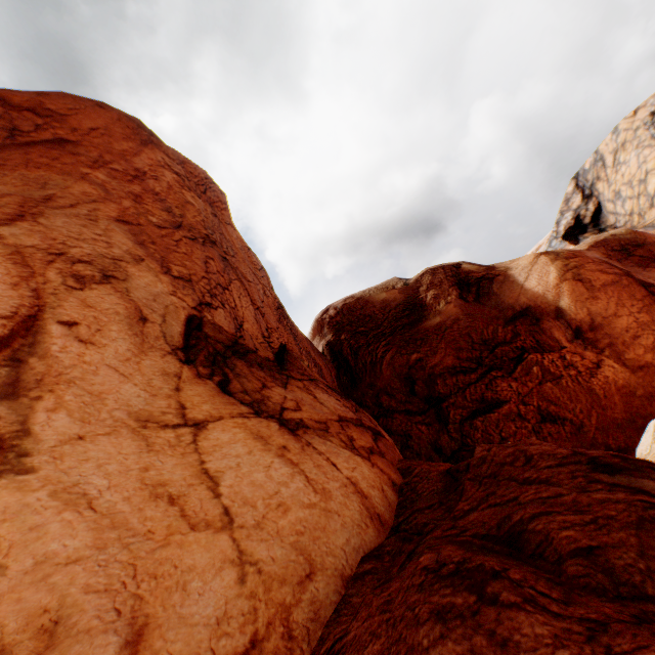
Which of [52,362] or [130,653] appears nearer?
[130,653]

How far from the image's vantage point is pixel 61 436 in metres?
3.78

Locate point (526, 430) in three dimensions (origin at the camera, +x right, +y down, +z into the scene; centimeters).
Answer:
(831, 429, 1367)

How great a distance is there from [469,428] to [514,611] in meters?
13.7

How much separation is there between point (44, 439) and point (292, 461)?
307 centimetres

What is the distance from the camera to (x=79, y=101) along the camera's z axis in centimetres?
909

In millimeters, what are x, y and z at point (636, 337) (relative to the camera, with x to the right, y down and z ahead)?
(12116, 382, 12859)

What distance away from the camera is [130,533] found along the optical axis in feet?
10.7

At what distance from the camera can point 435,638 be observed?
2158mm

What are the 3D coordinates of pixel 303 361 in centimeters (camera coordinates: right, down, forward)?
(-78, 112, 1068)

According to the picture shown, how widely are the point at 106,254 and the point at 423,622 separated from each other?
710cm

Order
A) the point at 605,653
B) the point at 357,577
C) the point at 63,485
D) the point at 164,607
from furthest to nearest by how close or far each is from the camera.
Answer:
the point at 357,577
the point at 63,485
the point at 164,607
the point at 605,653

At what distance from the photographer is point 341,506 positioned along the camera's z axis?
4758 mm

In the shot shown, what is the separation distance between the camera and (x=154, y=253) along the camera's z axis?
7.21 metres

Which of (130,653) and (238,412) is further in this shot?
(238,412)

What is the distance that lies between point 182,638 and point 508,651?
272 cm

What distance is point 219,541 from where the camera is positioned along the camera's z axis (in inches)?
144

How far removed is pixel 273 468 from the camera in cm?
479

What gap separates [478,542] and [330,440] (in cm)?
328

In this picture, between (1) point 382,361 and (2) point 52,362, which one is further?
(1) point 382,361

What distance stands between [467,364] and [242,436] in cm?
1264

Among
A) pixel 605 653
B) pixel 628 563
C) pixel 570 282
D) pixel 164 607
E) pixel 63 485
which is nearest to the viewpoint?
pixel 605 653

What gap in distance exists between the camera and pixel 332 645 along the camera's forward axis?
316 cm
